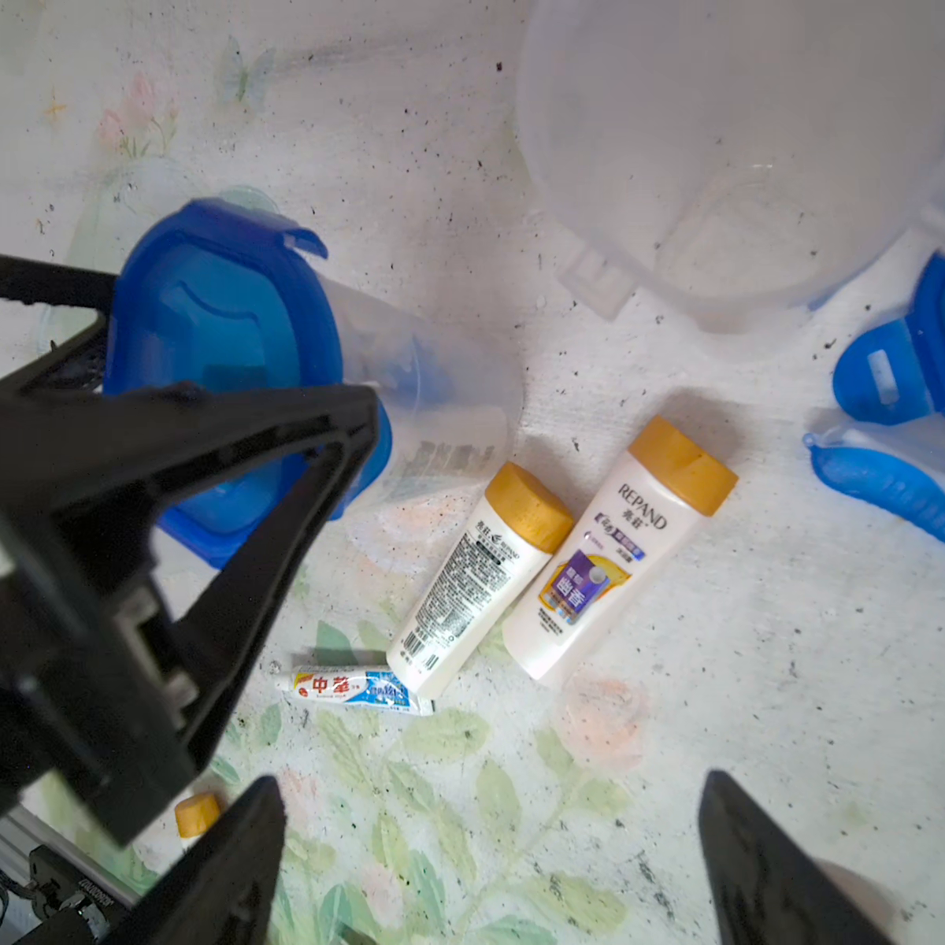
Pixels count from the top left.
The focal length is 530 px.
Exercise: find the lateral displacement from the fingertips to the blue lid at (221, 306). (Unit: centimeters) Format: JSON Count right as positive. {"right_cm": -7.0}
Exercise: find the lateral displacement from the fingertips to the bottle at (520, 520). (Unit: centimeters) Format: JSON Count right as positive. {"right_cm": 1.3}
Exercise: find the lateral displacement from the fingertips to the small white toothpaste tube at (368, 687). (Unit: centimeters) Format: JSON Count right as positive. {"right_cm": -7.1}
